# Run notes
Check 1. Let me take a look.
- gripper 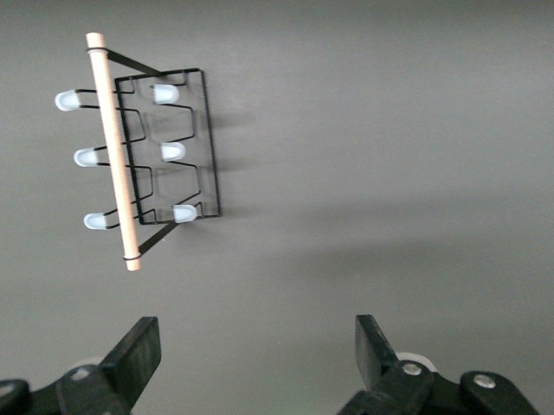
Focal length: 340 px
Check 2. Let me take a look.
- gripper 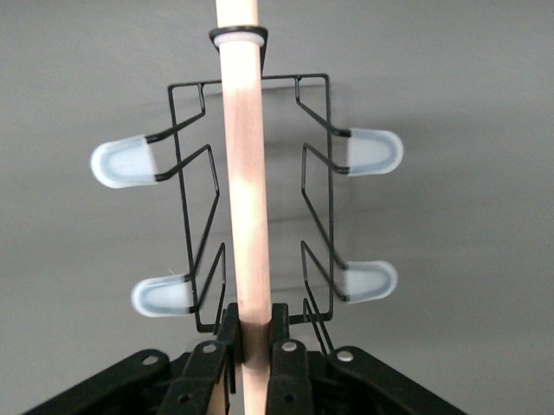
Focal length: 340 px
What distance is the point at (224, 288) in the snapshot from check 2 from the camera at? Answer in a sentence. Its depth is about 411 millimetres.
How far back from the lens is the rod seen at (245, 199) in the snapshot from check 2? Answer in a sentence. The depth is 124 millimetres.
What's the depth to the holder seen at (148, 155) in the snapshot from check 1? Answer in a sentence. It's roughly 527 millimetres from the lens.
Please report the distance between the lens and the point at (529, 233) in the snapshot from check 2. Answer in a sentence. That's 386 millimetres.
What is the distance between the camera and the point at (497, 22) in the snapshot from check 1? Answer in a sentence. The depth is 477 millimetres.
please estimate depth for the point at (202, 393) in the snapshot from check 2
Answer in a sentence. The point at (202, 393) in the snapshot from check 2 sits about 88 millimetres away.
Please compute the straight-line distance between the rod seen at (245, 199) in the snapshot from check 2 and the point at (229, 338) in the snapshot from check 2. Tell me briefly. Around 54 millimetres.
